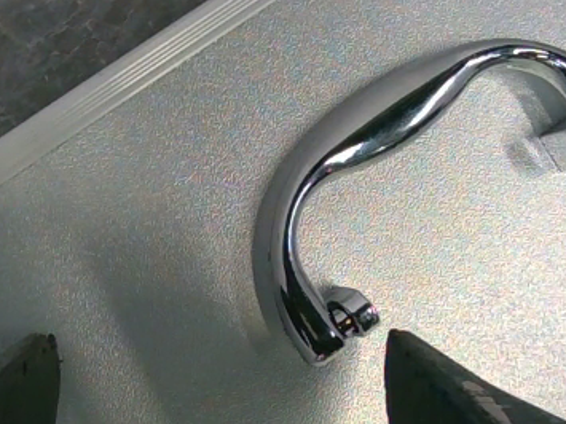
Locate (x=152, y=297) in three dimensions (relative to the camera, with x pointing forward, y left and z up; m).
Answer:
(0.152, 0.029, -0.019)

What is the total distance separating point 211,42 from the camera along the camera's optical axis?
0.16 meters

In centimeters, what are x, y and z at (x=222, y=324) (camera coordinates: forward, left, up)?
(15.5, 1.4, -2.6)

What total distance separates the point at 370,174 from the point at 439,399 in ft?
0.23

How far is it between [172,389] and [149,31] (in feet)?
0.68

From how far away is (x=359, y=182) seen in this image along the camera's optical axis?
0.17 meters

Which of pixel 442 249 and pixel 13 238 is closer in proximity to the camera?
pixel 13 238

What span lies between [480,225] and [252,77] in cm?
6.6

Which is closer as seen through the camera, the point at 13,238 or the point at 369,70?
the point at 13,238

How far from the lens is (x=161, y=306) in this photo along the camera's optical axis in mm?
152

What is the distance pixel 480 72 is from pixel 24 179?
0.11 m

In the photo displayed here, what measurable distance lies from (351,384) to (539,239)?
0.06 m

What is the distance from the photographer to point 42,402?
127mm

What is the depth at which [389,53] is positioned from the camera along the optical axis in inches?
6.61

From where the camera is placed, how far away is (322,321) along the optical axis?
155 mm

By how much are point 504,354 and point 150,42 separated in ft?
0.37

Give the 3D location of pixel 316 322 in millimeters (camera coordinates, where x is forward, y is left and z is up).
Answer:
(155, -7, -25)

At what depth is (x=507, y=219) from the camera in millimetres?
175

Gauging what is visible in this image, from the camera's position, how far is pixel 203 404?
153 millimetres

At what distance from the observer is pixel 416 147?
17.0cm

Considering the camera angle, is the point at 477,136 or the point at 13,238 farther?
the point at 477,136
